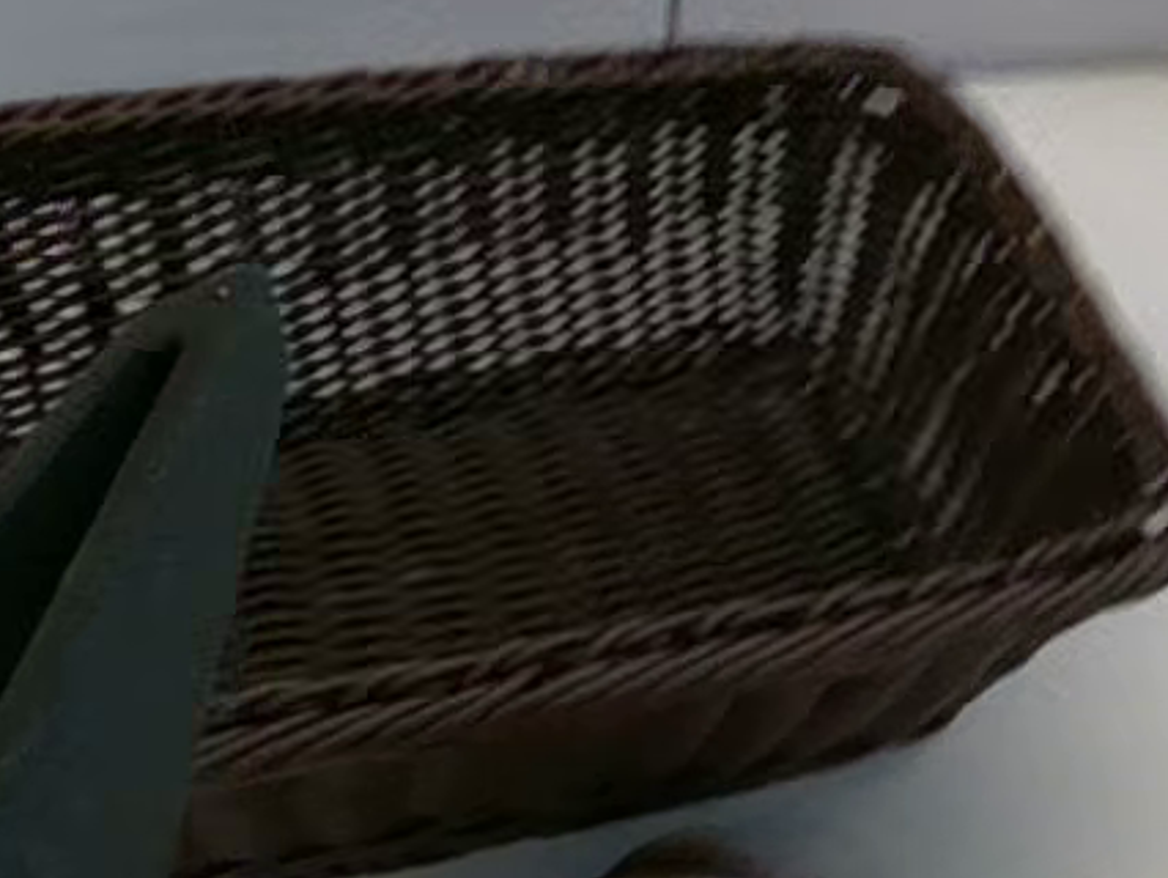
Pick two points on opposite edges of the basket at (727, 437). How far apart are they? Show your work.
Physical size ~ 19.1 cm
Opposite edges: (380, 75), (455, 850)
Apparent size = sqrt((455 - 380)**2 + (850 - 75)**2) = 779 px
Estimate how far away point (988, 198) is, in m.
0.447
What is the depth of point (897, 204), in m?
0.481
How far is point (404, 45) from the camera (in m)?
0.618
